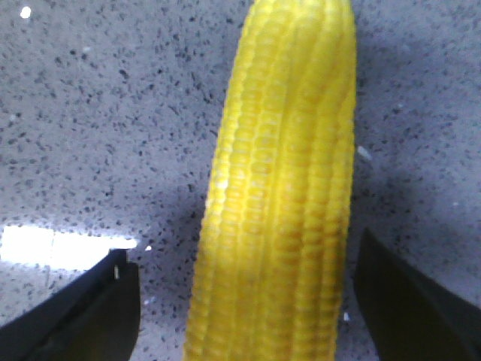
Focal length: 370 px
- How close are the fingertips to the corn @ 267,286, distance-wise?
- 0.8 centimetres
